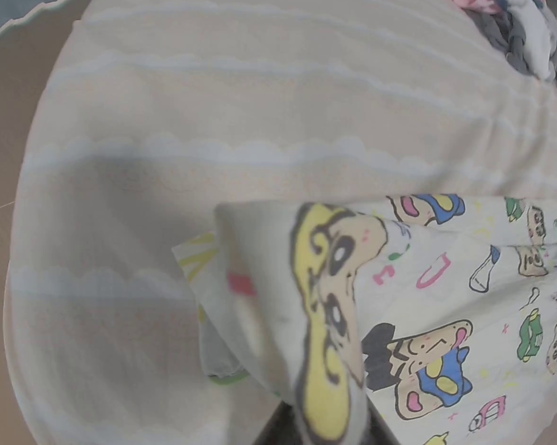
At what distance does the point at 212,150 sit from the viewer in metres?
0.145

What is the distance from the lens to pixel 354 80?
0.176 metres

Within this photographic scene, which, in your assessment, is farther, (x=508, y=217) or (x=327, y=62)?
(x=327, y=62)

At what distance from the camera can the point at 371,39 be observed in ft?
0.643

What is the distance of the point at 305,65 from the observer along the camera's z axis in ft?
0.569

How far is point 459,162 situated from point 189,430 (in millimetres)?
264

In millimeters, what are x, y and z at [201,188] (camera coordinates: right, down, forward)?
(-43, -19, 138)

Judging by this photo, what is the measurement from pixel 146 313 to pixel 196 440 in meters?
0.070

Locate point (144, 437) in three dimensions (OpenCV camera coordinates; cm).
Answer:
(-7.5, 10.7, 9.4)

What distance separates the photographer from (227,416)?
10.2cm

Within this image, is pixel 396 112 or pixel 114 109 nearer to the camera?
pixel 114 109

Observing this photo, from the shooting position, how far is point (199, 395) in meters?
0.105

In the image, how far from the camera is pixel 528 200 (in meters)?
0.153

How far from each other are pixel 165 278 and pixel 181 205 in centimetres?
3.9

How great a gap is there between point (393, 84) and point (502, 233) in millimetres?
152

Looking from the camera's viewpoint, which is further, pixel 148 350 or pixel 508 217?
pixel 508 217

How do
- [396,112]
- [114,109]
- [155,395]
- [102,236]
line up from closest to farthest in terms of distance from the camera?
1. [155,395]
2. [102,236]
3. [114,109]
4. [396,112]

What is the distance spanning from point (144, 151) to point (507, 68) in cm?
49.3

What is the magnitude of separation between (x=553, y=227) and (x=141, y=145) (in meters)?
0.370

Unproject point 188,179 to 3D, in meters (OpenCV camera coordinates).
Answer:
(-0.051, -0.024, 0.138)

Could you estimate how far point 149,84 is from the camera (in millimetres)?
153

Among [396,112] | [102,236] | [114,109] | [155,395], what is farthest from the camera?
[396,112]

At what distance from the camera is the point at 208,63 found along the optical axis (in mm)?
163
